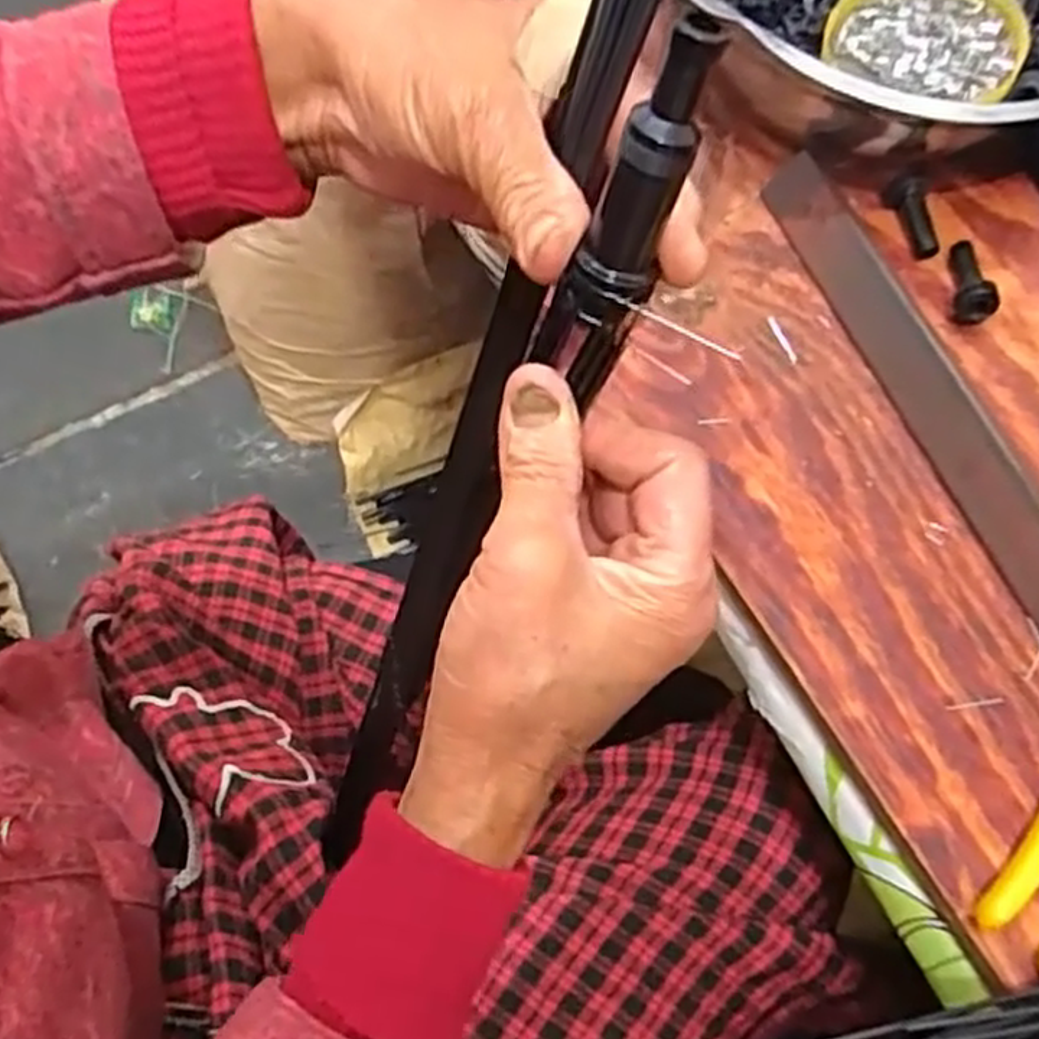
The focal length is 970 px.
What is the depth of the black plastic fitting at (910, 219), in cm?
43.9
